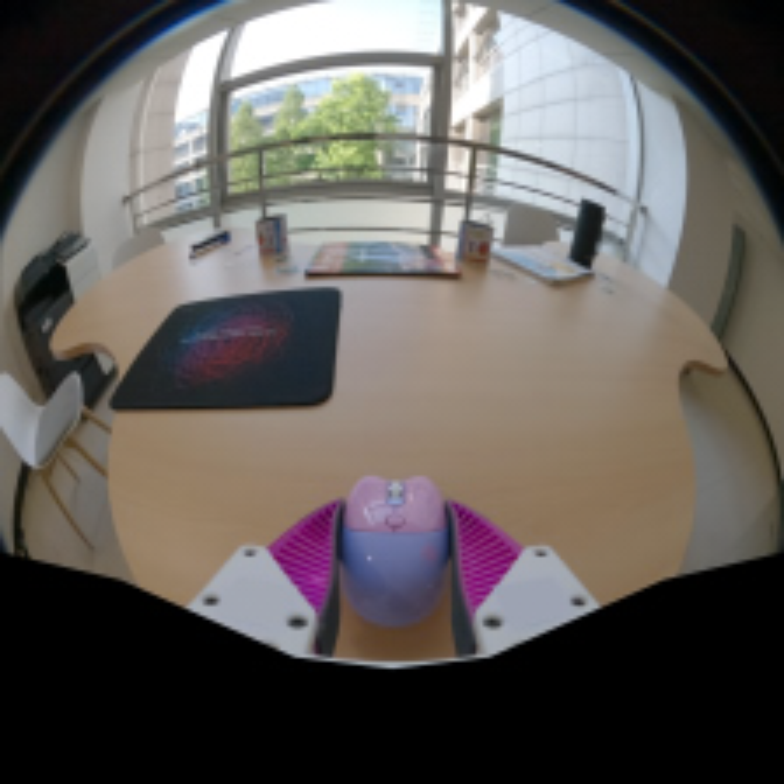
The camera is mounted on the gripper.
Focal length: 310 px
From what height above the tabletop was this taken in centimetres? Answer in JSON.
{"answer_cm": 19.9}

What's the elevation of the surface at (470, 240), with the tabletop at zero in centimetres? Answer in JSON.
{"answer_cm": 5.5}

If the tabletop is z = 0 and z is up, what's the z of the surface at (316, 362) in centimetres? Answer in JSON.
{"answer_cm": 0.0}

